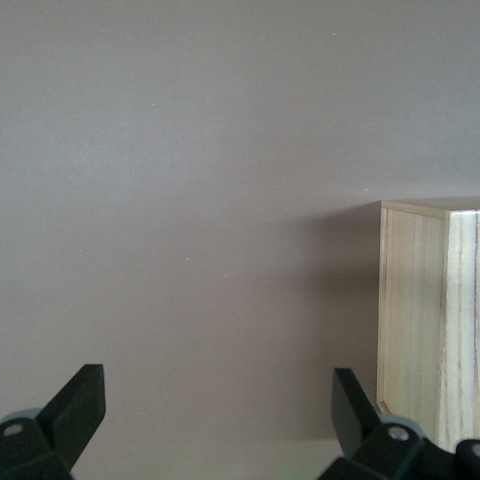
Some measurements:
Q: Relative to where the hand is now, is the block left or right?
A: Right.
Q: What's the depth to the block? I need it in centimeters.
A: About 41.7 cm.
